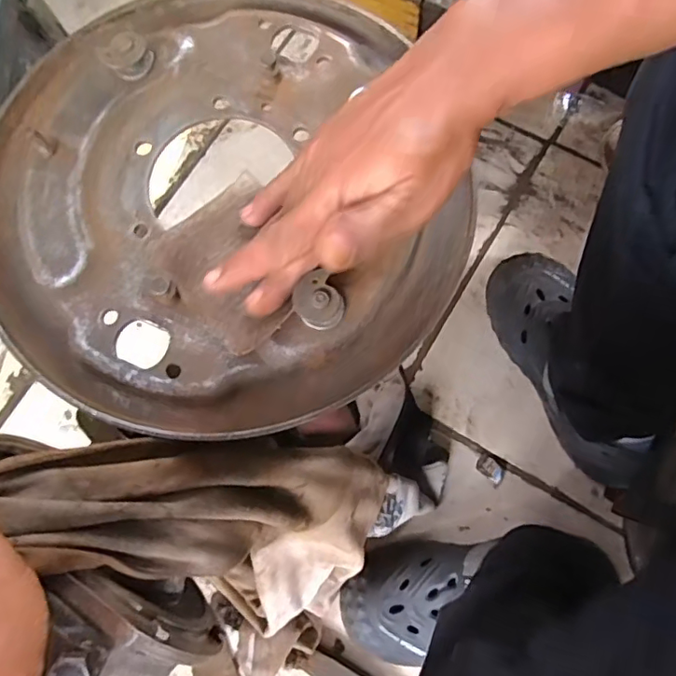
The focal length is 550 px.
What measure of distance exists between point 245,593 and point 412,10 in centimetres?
64.8

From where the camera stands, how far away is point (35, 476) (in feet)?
0.895

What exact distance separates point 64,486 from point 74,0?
0.801 meters

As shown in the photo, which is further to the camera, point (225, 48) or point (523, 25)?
point (225, 48)

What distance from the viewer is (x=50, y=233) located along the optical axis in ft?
1.065

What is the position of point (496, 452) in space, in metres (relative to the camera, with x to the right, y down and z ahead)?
(0.186, 0.134, 0.639)

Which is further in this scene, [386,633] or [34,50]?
[34,50]

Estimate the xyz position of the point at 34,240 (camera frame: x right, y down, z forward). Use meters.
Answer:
(-0.177, -0.057, 0.324)

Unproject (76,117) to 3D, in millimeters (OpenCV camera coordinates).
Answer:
(-163, -138, 347)

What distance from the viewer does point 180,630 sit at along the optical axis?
1.031 ft

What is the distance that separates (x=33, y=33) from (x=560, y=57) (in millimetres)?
623

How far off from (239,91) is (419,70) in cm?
14.6

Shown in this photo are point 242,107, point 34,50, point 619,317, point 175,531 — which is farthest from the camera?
point 34,50

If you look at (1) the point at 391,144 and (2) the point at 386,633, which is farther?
(2) the point at 386,633

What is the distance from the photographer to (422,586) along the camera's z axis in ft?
1.812

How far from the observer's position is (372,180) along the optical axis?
0.254 m

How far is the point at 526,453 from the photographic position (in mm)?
632

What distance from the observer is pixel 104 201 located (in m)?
0.335

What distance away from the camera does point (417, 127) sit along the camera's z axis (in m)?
0.251

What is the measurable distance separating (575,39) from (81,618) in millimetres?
360

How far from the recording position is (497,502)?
62.5 cm

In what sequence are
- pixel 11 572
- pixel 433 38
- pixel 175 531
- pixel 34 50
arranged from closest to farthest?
pixel 11 572 → pixel 433 38 → pixel 175 531 → pixel 34 50

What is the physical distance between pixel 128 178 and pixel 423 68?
7.51 inches
